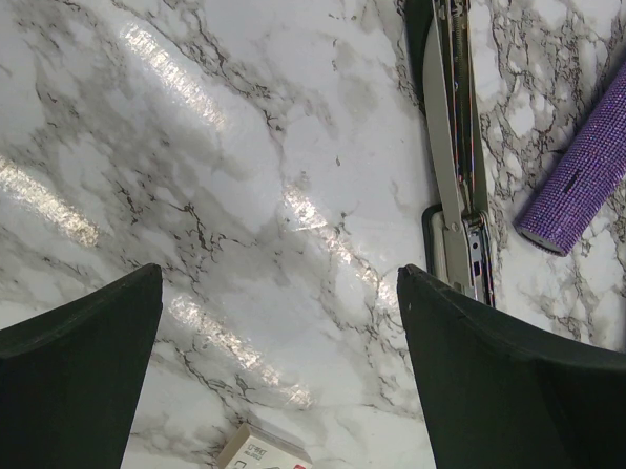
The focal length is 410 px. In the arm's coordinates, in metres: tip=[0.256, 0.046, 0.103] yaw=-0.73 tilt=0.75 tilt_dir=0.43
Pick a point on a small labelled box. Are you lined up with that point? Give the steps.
Small labelled box: at (254, 448)
Where the gripper would land, going straight down: (232, 226)
Gap right in the image ≈ 0.006 m
Gap up in the image ≈ -0.139 m
Image right, in the arm's axes = (cos(yaw), sin(yaw)) = (cos(-0.73), sin(-0.73)) = (0.745, -0.667)
Image up, in the arm's axes = (-sin(yaw), cos(yaw)) = (0.667, 0.745)
Move = gap right * image right + gap up * image up = 0.006 * (0.745, -0.667) + (-0.139) * (0.667, 0.745) = (-0.088, -0.108) m
New position = tip + move = (0.256, 0.046) + (-0.088, -0.108) = (0.168, -0.062) m
Length of the move = sqrt((-0.088)^2 + (-0.108)^2) = 0.139 m
Lined up (within 0.02 m)? 0.139 >= 0.02, so no
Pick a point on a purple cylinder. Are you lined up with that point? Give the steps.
Purple cylinder: at (585, 177)
Where the gripper would land, going straight down: (232, 226)
Gap right in the image ≈ 0.231 m
Gap up in the image ≈ 0.021 m
Image right, in the arm's axes = (cos(yaw), sin(yaw)) = (cos(-0.73), sin(-0.73)) = (0.745, -0.667)
Image up, in the arm's axes = (-sin(yaw), cos(yaw)) = (0.667, 0.745)
Move = gap right * image right + gap up * image up = 0.231 * (0.745, -0.667) + 0.021 * (0.667, 0.745) = (0.186, -0.138) m
New position = tip + move = (0.256, 0.046) + (0.186, -0.138) = (0.442, -0.092) m
Length of the move = sqrt(0.186^2 + (-0.138)^2) = 0.232 m
Lined up (within 0.02 m)? 0.232 >= 0.02, so no
